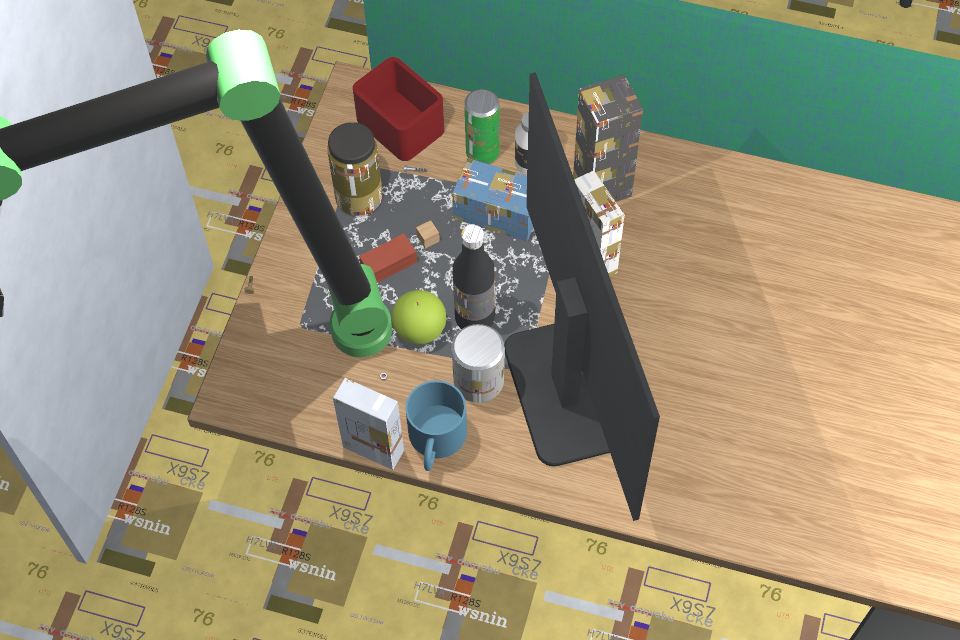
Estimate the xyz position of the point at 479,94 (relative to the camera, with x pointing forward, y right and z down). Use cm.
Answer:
(242.0, -0.1, -34.2)

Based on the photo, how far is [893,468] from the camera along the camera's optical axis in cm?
226.0

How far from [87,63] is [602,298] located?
1046 mm

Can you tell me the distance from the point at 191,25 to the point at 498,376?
1.797 metres

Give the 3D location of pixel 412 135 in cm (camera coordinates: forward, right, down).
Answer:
(247.7, -10.5, -28.6)

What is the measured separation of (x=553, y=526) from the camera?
311.9cm

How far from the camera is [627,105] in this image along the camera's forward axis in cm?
228.9

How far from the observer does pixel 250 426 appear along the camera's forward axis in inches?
90.68

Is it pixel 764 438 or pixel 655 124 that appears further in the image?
pixel 655 124

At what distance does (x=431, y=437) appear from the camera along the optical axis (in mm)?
2214

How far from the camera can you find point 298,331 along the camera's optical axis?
2378 mm

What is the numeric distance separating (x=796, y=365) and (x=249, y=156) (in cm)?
161.4

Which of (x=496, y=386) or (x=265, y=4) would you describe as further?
(x=265, y=4)

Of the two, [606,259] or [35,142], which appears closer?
[35,142]

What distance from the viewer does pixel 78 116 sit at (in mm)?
1773

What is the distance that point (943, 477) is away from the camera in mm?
2252

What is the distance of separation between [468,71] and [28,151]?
3.879 feet
